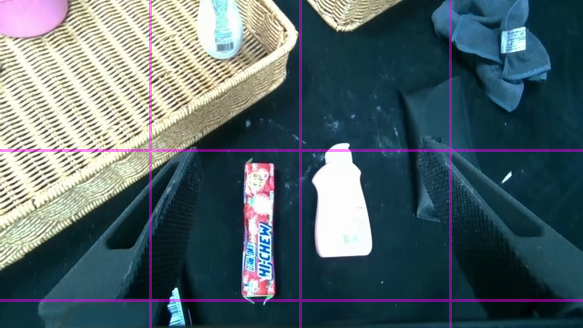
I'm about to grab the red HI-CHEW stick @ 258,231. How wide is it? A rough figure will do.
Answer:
That'd be about 3 cm.
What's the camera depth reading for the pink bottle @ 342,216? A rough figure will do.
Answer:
Somewhere near 28 cm.
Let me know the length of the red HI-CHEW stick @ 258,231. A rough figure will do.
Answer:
Around 12 cm long.
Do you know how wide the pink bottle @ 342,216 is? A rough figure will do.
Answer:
5 cm
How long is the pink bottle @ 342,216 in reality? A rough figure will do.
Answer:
I'd say 12 cm.
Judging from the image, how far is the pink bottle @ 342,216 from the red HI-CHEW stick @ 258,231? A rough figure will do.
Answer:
Best guess: 8 cm.
